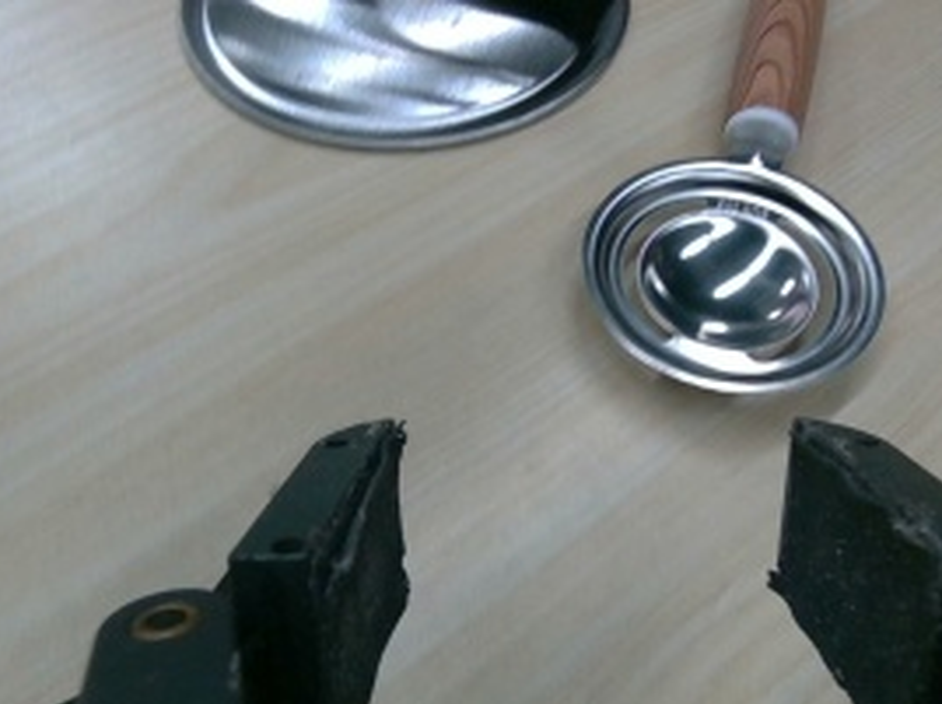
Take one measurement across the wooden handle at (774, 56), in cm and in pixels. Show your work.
Real span ≈ 2.4 cm
Edge pixels: (741, 51), (814, 63)
Apparent span = √((814 − 741)² + (63 − 51)²) = 74 px
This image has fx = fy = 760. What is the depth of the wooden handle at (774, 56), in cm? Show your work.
Depth = focal length × real span / apparent span = 760 × 2.4 / 74 = 24.6 cm
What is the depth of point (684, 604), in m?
0.18
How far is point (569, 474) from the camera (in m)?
0.20
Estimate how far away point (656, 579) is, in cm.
18.5
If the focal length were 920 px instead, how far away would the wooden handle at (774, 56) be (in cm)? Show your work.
Depth = focal length × real span / apparent span = 920 × 2.4 / 74 = 29.8 cm
